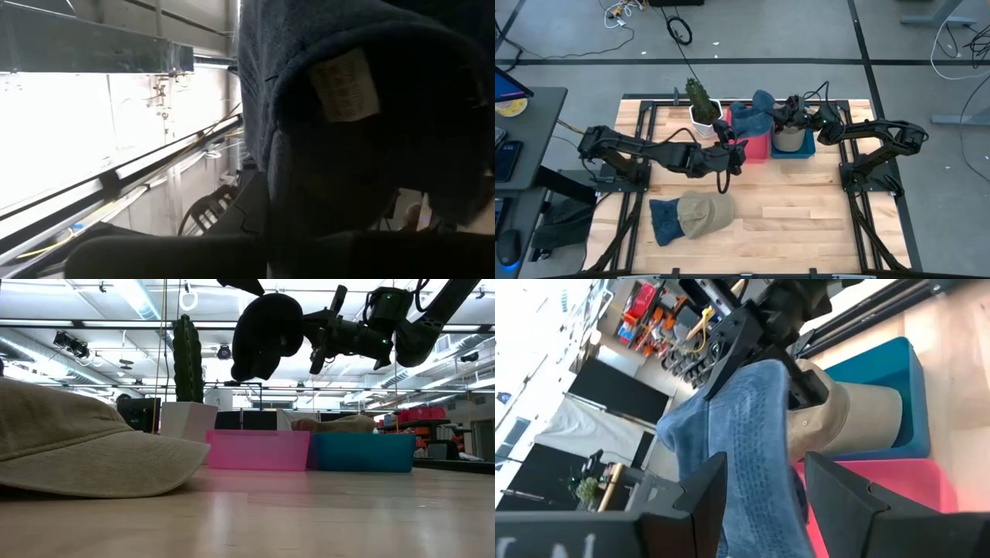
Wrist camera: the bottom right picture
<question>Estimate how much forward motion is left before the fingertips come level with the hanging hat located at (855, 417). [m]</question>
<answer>~0.239 m.</answer>
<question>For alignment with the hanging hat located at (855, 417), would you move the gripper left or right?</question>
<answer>Right.</answer>
